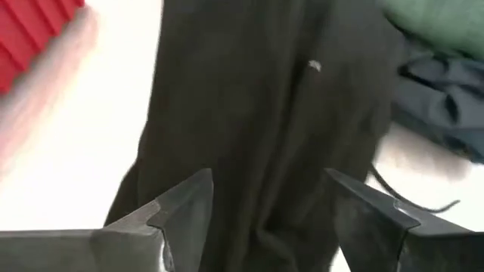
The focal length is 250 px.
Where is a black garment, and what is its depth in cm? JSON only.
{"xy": [265, 115], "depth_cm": 20.6}
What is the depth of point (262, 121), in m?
0.206
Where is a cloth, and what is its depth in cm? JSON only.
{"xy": [446, 21], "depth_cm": 21.0}
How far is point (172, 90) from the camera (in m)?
0.204
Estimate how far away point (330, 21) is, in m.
0.218
